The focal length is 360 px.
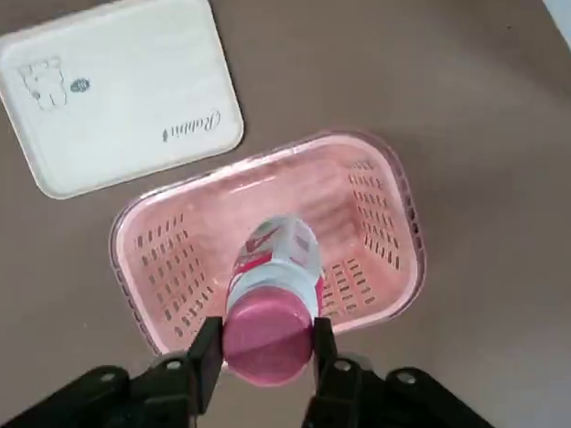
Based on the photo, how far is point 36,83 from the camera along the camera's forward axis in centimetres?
48.6

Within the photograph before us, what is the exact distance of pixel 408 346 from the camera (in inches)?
21.58

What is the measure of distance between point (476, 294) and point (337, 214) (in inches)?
9.84

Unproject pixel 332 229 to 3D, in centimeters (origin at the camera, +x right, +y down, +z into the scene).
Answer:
(6.8, 2.2, 51.4)

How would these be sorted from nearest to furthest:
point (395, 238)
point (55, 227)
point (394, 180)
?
point (394, 180) → point (395, 238) → point (55, 227)

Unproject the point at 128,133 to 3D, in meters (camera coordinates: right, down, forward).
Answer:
(-0.218, -0.113, 0.496)

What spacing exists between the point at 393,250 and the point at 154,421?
0.344 metres

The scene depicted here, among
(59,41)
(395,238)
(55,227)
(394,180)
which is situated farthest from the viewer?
(55,227)

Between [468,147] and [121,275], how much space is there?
472 millimetres

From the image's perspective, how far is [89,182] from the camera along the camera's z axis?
1.663 feet

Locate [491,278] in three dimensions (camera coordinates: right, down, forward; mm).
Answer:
(312, 98, 529)

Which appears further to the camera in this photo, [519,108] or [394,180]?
[519,108]

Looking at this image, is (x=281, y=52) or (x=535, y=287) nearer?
(x=281, y=52)

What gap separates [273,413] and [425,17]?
630 millimetres

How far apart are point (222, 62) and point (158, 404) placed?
0.470 meters

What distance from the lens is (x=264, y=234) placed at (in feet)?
0.749

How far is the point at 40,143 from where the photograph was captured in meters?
0.498

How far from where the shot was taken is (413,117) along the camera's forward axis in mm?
492

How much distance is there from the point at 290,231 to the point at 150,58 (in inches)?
15.21

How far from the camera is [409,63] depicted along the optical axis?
481mm

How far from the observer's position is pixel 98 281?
1.751 ft

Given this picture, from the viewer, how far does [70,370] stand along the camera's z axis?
0.558 meters

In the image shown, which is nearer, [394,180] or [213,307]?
[394,180]
